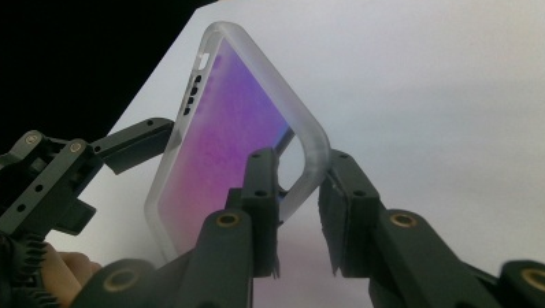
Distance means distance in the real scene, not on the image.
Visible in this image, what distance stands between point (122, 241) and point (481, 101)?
0.335 meters

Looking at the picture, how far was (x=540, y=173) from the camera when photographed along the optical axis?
0.152 metres

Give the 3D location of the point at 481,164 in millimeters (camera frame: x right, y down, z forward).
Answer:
(118, 6, 168)

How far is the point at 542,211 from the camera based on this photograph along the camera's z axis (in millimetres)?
144

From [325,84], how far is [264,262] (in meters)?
0.216

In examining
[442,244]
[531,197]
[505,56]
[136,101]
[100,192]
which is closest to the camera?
[442,244]

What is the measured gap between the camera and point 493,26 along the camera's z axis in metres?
0.208

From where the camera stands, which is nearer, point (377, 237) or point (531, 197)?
point (377, 237)

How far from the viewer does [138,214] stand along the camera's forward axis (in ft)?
1.037

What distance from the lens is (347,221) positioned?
0.073 metres

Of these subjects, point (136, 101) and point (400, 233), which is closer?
point (400, 233)

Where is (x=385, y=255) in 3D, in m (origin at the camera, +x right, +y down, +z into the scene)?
(0.024, 0.022, 0.064)

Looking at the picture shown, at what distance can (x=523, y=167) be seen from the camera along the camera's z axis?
15.7cm

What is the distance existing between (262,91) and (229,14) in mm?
393

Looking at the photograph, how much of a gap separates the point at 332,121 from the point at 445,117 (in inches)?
3.16

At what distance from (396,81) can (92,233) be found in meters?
0.362

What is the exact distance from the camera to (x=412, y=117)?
0.206m

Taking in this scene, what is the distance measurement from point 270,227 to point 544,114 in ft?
0.591

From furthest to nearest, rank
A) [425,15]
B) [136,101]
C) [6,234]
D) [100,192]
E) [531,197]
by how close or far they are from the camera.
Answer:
1. [136,101]
2. [100,192]
3. [425,15]
4. [531,197]
5. [6,234]

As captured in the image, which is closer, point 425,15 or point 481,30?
point 481,30

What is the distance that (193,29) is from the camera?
49.6 cm

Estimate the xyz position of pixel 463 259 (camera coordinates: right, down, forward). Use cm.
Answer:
(9.7, 5.4, 15.0)

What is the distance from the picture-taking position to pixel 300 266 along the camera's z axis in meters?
0.192
